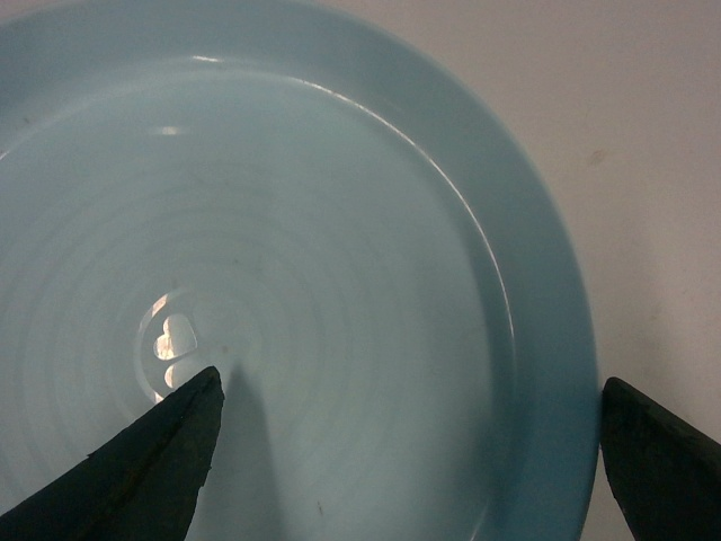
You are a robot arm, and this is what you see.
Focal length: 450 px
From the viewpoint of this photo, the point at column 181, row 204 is 4.7in away.
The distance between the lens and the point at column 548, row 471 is 3.9in.
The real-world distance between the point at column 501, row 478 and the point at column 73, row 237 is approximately 4.8in.
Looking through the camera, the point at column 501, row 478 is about 4.1in away.
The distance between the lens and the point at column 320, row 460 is 4.2in.
